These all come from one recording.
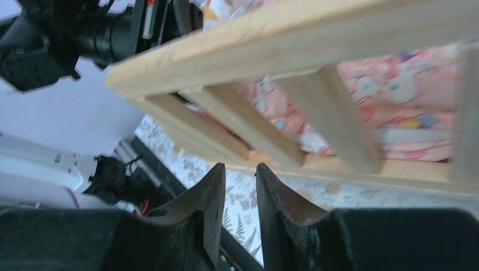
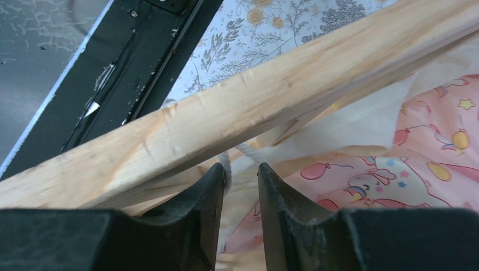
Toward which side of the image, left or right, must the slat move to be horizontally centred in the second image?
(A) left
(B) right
(B)
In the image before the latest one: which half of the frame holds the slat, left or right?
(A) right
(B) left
(A)
